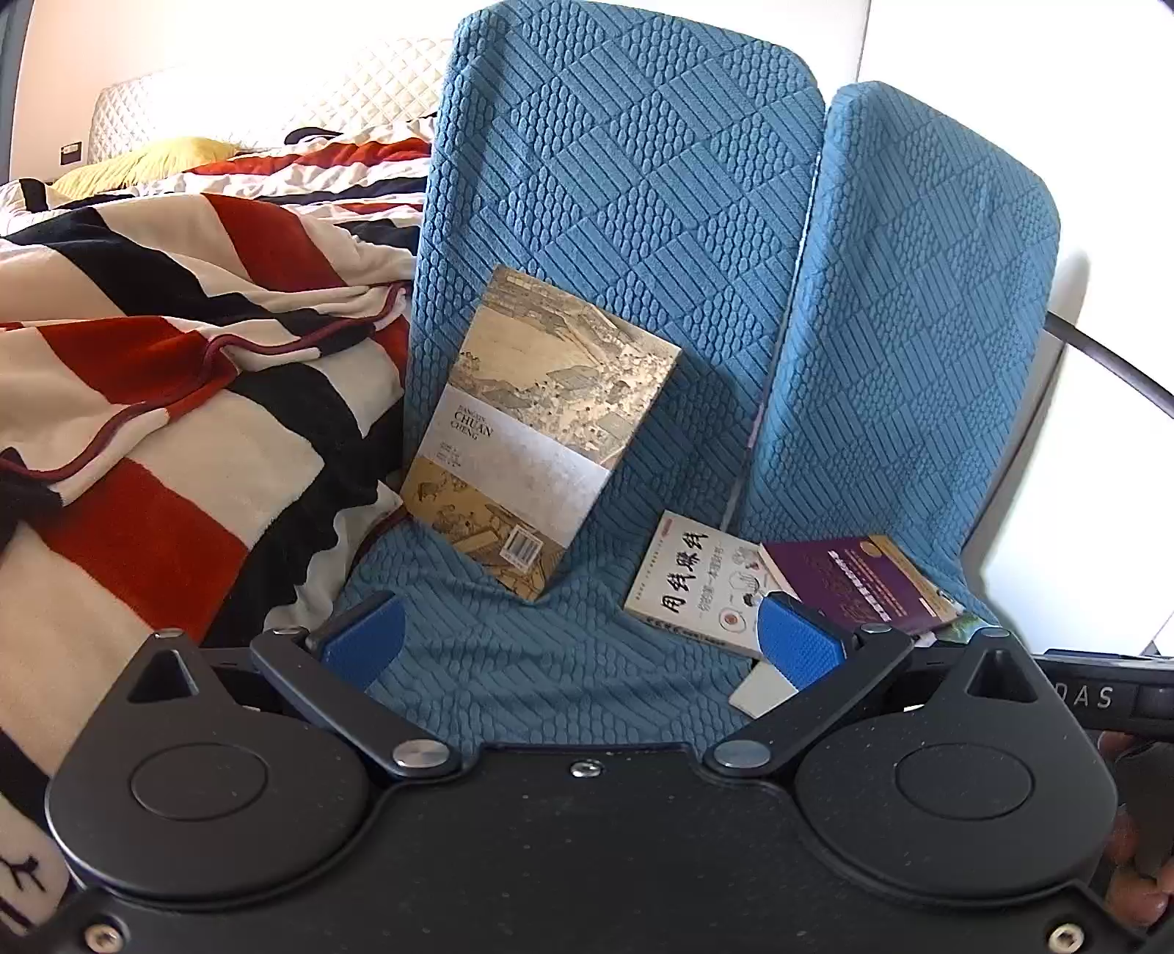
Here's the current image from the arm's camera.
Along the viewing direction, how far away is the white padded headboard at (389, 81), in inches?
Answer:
48.2 in
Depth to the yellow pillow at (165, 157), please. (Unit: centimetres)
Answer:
105.9 cm
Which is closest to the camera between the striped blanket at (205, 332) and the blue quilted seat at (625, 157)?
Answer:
The striped blanket
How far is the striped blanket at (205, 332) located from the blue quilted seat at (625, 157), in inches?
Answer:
16.2 in
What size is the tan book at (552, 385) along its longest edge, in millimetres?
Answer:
274 mm
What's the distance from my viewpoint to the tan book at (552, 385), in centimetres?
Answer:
52.8 cm
